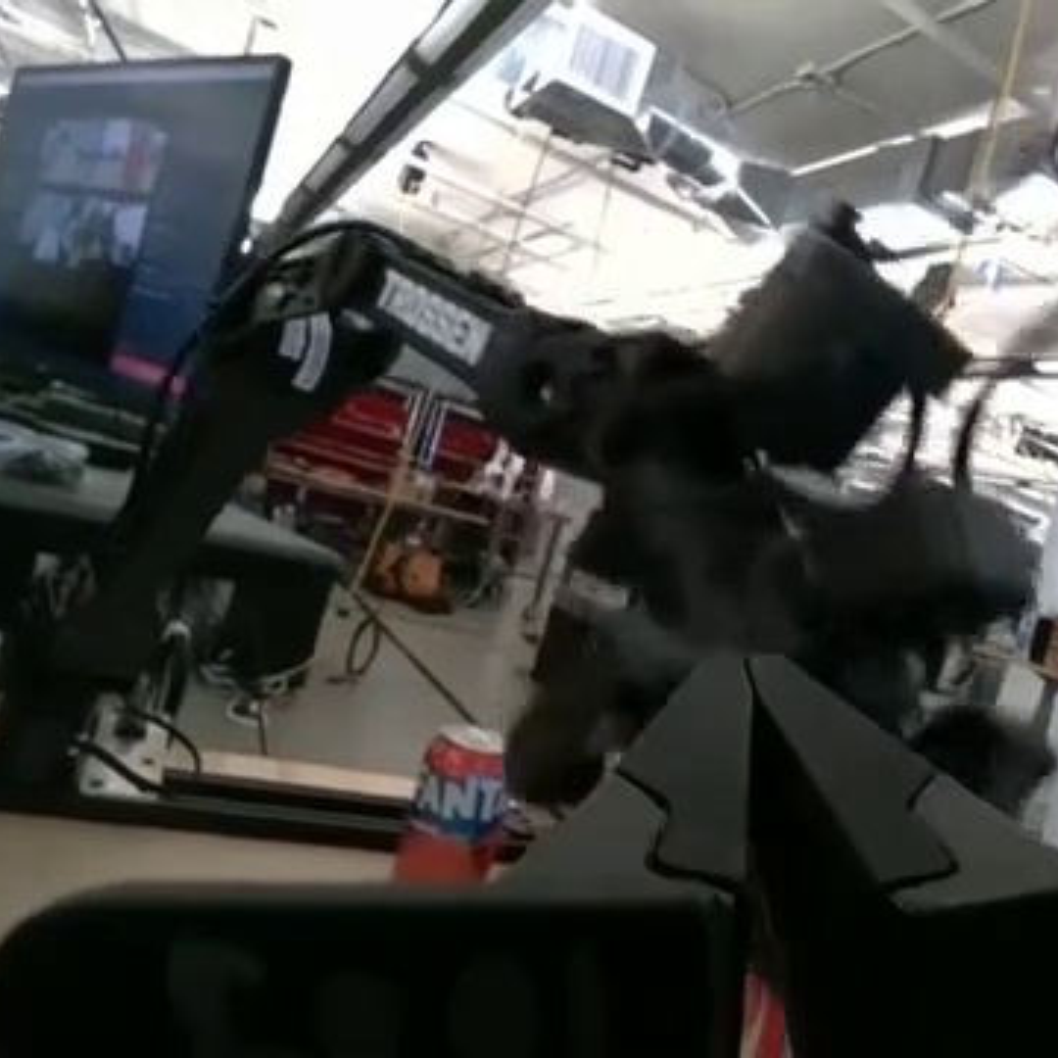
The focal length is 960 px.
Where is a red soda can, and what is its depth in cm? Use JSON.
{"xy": [456, 812], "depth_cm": 64.7}
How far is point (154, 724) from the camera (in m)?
0.767
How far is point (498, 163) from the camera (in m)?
4.886
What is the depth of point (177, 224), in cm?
105.2
